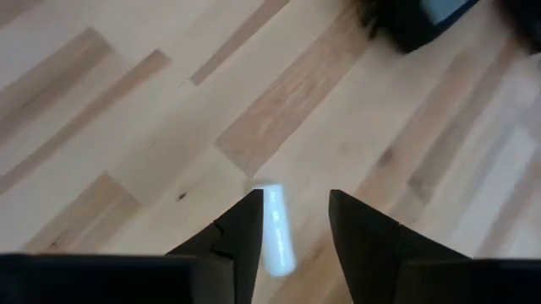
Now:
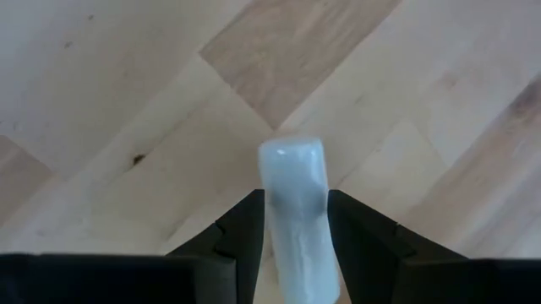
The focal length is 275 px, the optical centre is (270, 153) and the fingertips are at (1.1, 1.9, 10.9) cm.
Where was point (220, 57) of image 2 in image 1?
[223, 145]
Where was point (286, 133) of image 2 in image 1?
[258, 180]
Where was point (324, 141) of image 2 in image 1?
[280, 183]
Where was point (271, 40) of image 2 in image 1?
[248, 135]
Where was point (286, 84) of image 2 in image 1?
[255, 156]
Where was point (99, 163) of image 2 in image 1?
[162, 198]
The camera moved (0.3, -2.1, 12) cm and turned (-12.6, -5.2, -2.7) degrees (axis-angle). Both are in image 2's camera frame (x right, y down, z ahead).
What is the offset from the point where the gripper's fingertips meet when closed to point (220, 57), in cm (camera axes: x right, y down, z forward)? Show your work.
In image 1: (223, 145)
Lens distortion: small
Without the rotation = (223, 145) rotated by (12.6, 5.2, 2.7) degrees = (249, 82)
Disparity in x = 249 - 220 = 29 px
Pixels from centre = 249 - 270 = -21 px
Depth = (focal length * move right - pixels from centre * move ahead) / disparity = (275 * 0.3 - (-21) * 12) / 29 = (82.5 - (-252)) / 29 = 334.5 / 29 = 11.5 cm
Right of the camera = (x - centre x) * depth / focal length = (220 - 270) * 11.5 / 275 = -2.1 cm
Down from the camera = (y - centre y) * depth / focal length = (57 - 153) * 11.5 / 275 = -4.0 cm
From the fingertips = (right, down, depth) - fingertips = (-2.1, -4.0, 11.5) - (1.1, 1.9, 10.9) = (-3.2, -5.9, 0.6) cm
Between the fingers? no
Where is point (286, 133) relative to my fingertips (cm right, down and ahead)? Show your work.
In image 1: (258, 180)
Lens distortion: small
Without the rotation = (258, 180) rotated by (12.6, 5.2, 2.7) degrees = (283, 119)
Disparity in y = 119 - 133 = -14 px
Pixels from centre = 119 - 153 = -34 px
Depth = (focal length * move down - pixels from centre * move ahead) / disparity = (275 * (-2.1) - (-34) * 12) / (-14) = (-577.5 - (-408)) / (-14) = -169.5 / (-14) = 12.1 cm
Right of the camera = (x - centre x) * depth / focal length = (286 - 270) * 12.1 / 275 = 0.7 cm
Down from the camera = (y - centre y) * depth / focal length = (133 - 153) * 12.1 / 275 = -0.9 cm
From the fingertips = (right, down, depth) - fingertips = (0.7, -0.9, 12.1) - (1.1, 1.9, 10.9) = (-0.4, -2.8, 1.2) cm
Between the fingers? no
